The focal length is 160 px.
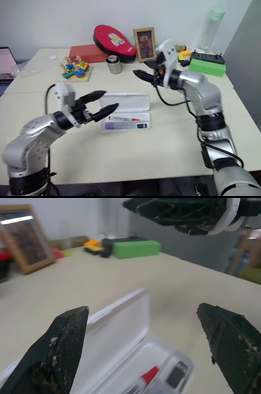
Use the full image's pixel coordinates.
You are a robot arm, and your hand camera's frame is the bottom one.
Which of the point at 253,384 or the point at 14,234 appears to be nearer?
the point at 253,384

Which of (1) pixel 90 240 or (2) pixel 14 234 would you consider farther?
(1) pixel 90 240

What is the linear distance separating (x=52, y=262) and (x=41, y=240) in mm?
76

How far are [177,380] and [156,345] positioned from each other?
64mm

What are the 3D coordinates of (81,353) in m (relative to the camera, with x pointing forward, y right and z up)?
(0.087, -0.026, -0.030)

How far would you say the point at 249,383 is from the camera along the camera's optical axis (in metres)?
0.061

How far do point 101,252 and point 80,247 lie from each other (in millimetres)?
136

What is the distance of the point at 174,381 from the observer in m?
0.226

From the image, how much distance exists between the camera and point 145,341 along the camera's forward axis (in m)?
0.283

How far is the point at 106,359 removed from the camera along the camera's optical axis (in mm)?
216

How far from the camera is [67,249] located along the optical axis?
1.986 ft

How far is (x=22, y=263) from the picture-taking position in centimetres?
44.6

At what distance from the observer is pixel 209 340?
0.292ft

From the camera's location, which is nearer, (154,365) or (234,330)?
(234,330)

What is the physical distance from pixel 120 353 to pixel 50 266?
1.370 ft

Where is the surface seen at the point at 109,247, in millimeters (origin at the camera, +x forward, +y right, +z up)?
(668, -81, 207)

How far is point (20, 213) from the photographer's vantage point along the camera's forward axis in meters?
0.461

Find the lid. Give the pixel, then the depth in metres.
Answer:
[118, 321], 0.210 metres
